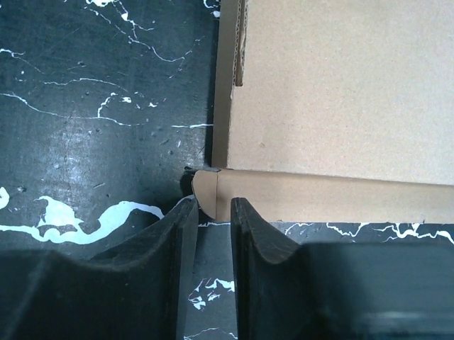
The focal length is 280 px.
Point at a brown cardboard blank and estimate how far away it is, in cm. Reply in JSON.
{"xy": [281, 196], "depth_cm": 16.0}
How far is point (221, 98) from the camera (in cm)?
15.3
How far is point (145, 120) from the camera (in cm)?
15.3
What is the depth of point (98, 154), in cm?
14.7
